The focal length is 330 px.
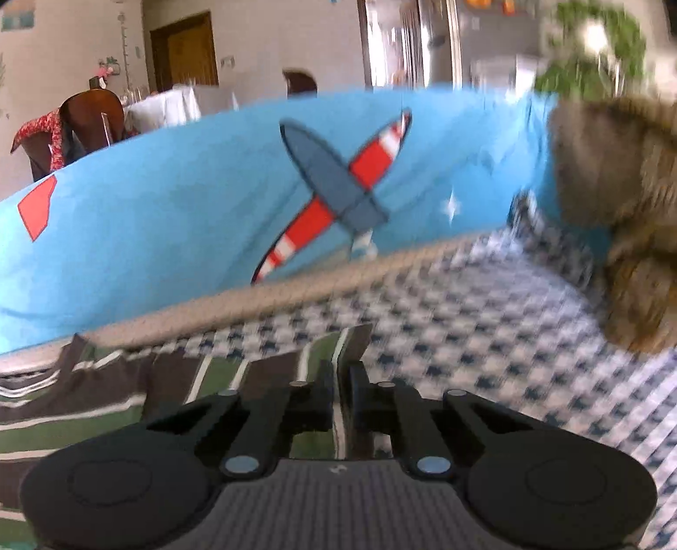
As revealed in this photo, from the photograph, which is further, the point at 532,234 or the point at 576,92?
the point at 576,92

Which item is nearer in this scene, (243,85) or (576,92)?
(576,92)

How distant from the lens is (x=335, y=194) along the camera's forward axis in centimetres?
28.6

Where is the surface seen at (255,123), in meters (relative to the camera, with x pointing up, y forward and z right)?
(0.135, 0.261, -0.073)

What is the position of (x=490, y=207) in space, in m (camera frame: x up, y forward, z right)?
(0.075, 0.326, 0.166)

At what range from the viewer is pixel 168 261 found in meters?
0.262

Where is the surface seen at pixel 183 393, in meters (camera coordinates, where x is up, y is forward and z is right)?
(-0.077, 0.186, -0.101)

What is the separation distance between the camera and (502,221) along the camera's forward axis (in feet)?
1.096

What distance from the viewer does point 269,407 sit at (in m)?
0.077

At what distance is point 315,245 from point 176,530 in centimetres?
26.5

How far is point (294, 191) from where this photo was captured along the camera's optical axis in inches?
10.96

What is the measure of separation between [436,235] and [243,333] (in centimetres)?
20.6

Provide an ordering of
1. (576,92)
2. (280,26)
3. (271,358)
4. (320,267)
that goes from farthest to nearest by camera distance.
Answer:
(280,26), (576,92), (320,267), (271,358)

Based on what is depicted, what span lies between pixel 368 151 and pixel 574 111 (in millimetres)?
226

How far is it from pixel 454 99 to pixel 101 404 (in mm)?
422

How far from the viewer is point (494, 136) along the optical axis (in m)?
0.302

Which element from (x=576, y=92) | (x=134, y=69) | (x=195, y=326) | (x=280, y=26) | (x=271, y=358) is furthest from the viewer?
(x=280, y=26)

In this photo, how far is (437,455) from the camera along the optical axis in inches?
2.25

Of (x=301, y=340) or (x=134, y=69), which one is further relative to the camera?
(x=134, y=69)

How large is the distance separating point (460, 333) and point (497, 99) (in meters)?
0.272

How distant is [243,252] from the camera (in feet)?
0.912

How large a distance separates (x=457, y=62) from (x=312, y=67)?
2333mm

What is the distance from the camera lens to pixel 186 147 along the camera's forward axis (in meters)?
0.249
